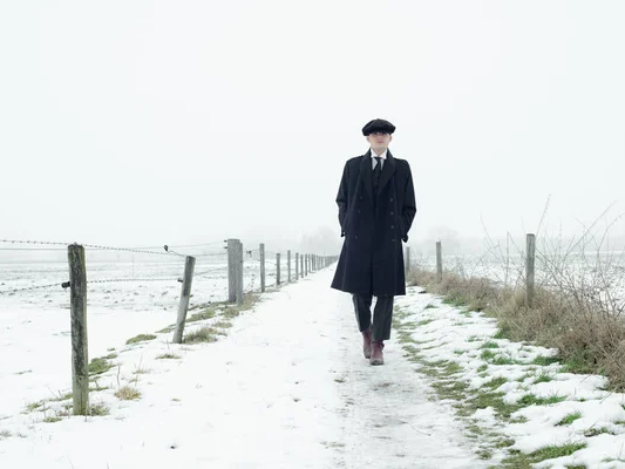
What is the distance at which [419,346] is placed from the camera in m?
6.44

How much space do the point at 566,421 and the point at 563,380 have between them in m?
0.79

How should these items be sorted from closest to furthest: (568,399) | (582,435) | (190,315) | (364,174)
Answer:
(582,435), (568,399), (364,174), (190,315)

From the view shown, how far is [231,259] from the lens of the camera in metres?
10.5

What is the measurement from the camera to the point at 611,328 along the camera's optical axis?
4.19m

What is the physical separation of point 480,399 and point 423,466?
4.50 ft

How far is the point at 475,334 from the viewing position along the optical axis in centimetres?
613

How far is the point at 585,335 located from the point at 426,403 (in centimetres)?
152

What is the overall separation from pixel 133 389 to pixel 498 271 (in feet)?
60.4

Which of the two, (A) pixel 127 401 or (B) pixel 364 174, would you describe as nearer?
(A) pixel 127 401

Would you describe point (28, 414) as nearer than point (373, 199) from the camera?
Yes

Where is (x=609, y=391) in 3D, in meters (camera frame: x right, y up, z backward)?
(1.98, -1.04, -3.47)

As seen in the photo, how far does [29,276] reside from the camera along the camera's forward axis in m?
34.4

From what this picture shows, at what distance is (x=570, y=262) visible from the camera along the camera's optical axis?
240 inches

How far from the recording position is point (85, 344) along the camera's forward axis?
12.4ft

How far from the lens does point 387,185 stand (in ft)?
17.3

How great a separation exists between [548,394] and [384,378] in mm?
1580

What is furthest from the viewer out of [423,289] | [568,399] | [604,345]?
[423,289]

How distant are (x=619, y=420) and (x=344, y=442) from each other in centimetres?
158

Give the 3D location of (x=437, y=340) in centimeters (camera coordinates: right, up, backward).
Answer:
(155, -131, -647)

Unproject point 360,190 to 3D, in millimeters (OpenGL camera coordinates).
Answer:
(484, 443, -5277)

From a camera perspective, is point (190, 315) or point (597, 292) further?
point (190, 315)

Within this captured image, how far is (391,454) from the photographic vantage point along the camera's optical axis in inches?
118
